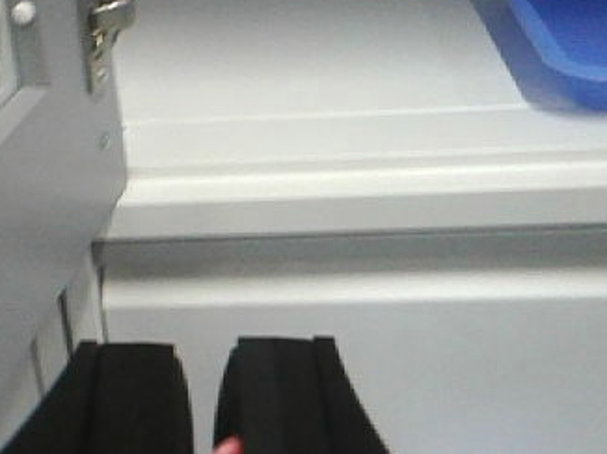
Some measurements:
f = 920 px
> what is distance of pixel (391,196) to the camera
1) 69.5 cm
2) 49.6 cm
2
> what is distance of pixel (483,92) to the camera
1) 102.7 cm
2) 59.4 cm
2
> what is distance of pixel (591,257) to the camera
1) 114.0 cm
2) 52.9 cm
2
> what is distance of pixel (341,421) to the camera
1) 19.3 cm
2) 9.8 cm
2
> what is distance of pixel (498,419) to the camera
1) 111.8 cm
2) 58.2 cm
2
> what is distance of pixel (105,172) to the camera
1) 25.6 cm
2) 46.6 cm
2
